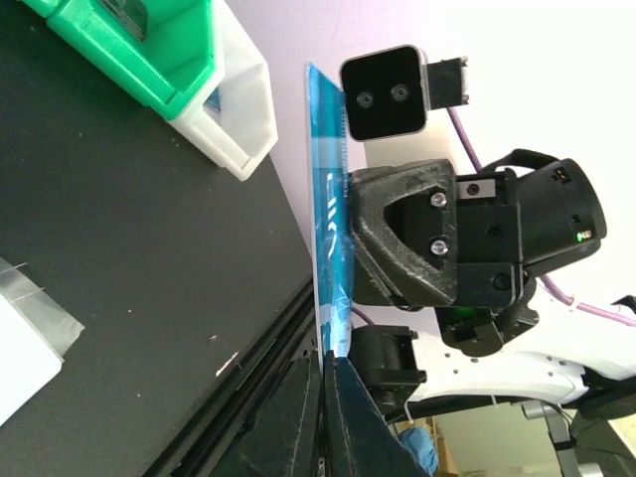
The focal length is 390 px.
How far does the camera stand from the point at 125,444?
0.827 ft

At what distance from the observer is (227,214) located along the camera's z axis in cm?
46.6

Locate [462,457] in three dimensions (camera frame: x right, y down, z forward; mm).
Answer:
(1068, 1604, 2872)

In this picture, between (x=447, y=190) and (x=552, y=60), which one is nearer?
(x=447, y=190)

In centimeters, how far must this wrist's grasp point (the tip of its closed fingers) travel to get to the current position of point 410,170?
8.3

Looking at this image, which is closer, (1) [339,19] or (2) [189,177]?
(2) [189,177]

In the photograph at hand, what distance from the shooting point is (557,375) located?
1.347 ft

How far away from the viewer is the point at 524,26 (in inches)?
23.14

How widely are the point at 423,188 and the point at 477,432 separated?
3.191 metres

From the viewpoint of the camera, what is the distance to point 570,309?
0.346 metres

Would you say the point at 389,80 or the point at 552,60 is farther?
the point at 552,60

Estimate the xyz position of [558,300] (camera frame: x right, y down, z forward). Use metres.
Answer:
(0.216, 0.053, 0.348)

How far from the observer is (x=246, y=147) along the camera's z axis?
18.80 inches

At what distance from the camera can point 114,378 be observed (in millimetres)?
260

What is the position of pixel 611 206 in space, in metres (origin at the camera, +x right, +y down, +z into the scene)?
(0.465, -0.057, 0.613)

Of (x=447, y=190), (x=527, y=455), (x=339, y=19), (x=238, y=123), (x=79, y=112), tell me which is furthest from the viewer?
(x=527, y=455)

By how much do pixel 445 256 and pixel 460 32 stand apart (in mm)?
585

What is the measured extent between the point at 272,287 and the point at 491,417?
2831mm

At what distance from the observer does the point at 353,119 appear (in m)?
0.205

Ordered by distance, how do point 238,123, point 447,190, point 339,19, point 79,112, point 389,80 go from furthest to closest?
point 339,19, point 238,123, point 79,112, point 389,80, point 447,190

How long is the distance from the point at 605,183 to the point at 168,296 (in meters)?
0.658

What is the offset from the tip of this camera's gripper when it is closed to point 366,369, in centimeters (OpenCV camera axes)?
(4.7, 9.5, 29.8)

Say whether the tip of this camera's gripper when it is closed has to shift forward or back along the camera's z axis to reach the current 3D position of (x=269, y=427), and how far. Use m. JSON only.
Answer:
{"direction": "back", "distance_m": 0.037}

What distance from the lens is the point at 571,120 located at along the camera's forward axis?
0.599m

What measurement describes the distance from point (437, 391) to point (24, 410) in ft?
1.119

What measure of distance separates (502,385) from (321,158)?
1.303 feet

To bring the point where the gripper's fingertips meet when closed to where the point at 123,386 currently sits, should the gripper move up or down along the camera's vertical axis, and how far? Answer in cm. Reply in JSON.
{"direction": "down", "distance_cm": 6.5}
